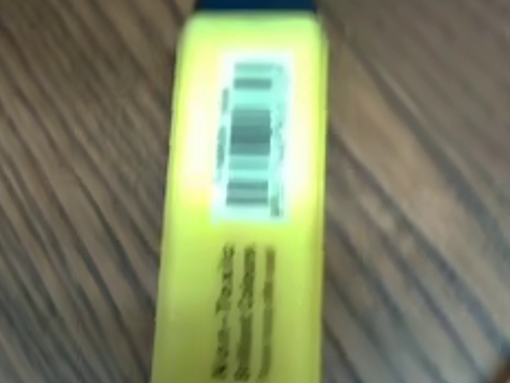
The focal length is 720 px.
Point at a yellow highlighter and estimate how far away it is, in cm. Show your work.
Location: (236, 357)
Edges: (156, 337), (318, 344)
Apparent span = √((318 − 156)² + (344 − 337)²) = 162 px
Actual span ≈ 2.3 cm
Distance from the camera = focal length × actual span / apparent span = 720 × 2.3 / 162 = 10.2 cm
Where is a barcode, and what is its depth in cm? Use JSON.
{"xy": [256, 86], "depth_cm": 11.4}
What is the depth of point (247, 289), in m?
0.104
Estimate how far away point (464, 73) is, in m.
0.130
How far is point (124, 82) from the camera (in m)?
0.134
